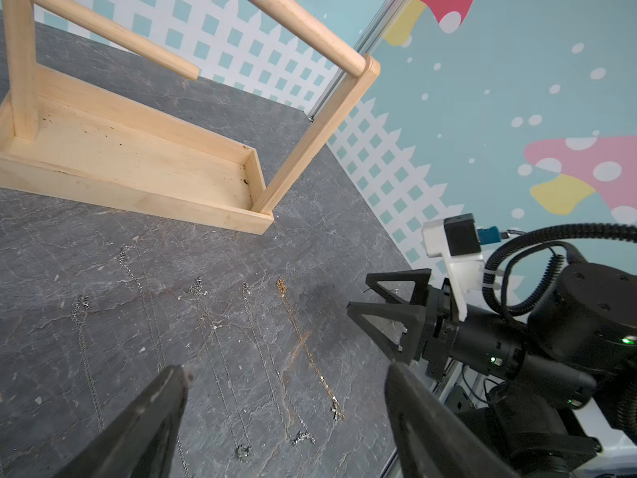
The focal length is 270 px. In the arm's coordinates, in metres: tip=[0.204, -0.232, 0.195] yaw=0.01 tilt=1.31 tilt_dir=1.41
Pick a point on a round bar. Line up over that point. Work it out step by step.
Round bar: pixel (97, 22)
Where the gripper would land: (152, 457)
Offset right in the image ≈ -0.163 m
Offset up in the image ≈ 0.241 m
Image right, in the arm's axes = (cos(yaw), sin(yaw)) = (cos(0.01), sin(0.01)) = (1.000, 0.010)
Image up, in the arm's axes = (-sin(yaw), cos(yaw)) = (-0.010, 1.000)
Move = offset right × image right + offset up × image up = -0.163 × (1.000, 0.010) + 0.241 × (-0.010, 1.000) = (-0.165, 0.239) m
Goal = tip + move = (0.204, -0.232) + (-0.165, 0.239) = (0.039, 0.007) m
Length of the move = √((-0.165)² + 0.239²) = 0.290 m
Lined up before moving (within 0.02 m)? 0.290 ≥ 0.02, so no
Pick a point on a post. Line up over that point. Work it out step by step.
Post: pixel (354, 87)
Where the gripper would land: (152, 457)
Offset right in the image ≈ 0.055 m
Offset up in the image ≈ 0.248 m
Image right, in the arm's axes = (cos(yaw), sin(yaw)) = (cos(0.01), sin(0.01)) = (1.000, 0.010)
Image up, in the arm's axes = (-sin(yaw), cos(yaw)) = (-0.010, 1.000)
Move = offset right × image right + offset up × image up = 0.055 × (1.000, 0.010) + 0.248 × (-0.010, 1.000) = (0.053, 0.249) m
Goal = tip + move = (0.204, -0.232) + (0.053, 0.249) = (0.257, 0.017) m
Length of the move = √(0.053² + 0.249²) = 0.255 m
Lined up before moving (within 0.02 m)? 0.255 ≥ 0.02, so no
